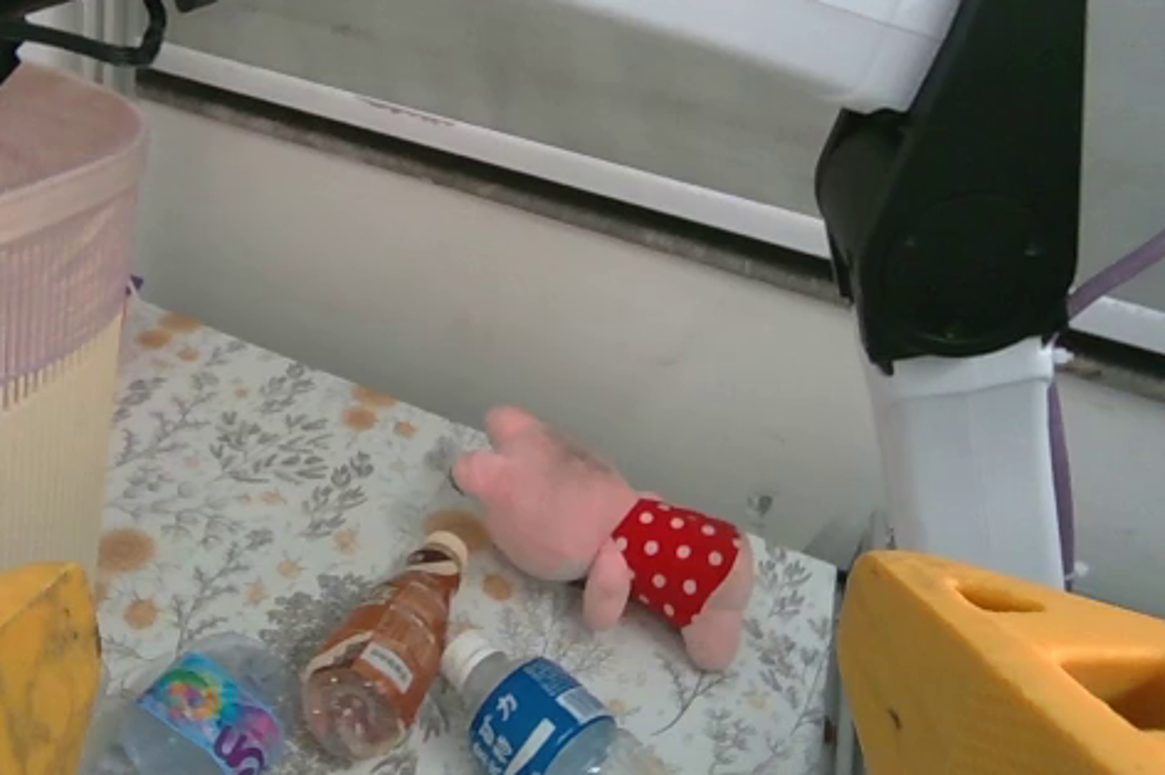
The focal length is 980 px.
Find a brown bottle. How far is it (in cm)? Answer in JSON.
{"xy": [368, 677], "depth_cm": 47.3}
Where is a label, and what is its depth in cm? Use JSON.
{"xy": [193, 699], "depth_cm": 45.8}
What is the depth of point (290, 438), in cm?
74.1
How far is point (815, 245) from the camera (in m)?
0.741
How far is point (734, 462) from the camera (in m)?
0.863
